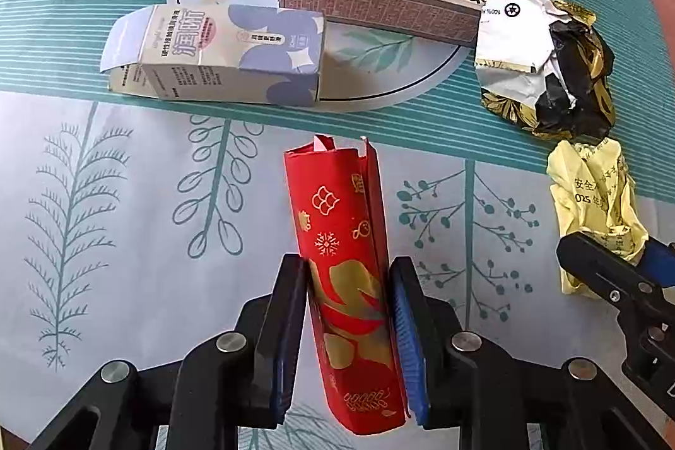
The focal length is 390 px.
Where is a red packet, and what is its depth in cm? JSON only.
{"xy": [334, 187], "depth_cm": 10.0}
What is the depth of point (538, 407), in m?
0.060
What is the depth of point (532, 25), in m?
0.161
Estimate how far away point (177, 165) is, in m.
0.182
